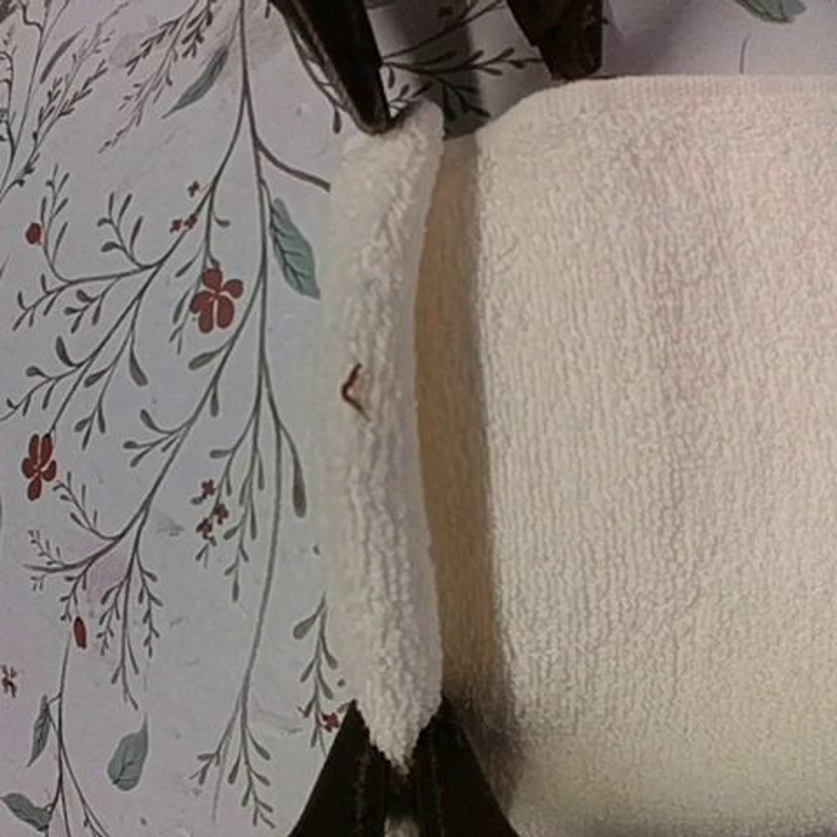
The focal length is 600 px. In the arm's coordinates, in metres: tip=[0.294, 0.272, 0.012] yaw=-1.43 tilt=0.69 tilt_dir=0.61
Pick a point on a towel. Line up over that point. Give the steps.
Towel: pixel (632, 487)
Spot straight below the gripper: (415, 706)
Error right in the image ≈ 0.039 m
Error up in the image ≈ 0.039 m
Image right, in the arm's axes = (cos(yaw), sin(yaw)) = (cos(-1.43), sin(-1.43)) = (0.140, -0.990)
Image up, in the arm's axes = (-sin(yaw), cos(yaw)) = (0.990, 0.140)
Move = error right * image right + error up * image up = 0.039 * (0.140, -0.990) + 0.039 * (0.990, 0.140) = (0.044, -0.033) m
New position = tip + move = (0.294, 0.272) + (0.044, -0.033) = (0.338, 0.239) m
Length of the move = sqrt(0.044^2 + (-0.033)^2) = 0.055 m
Lined up before the move (within 0.02 m)? 0.055 >= 0.02, so no
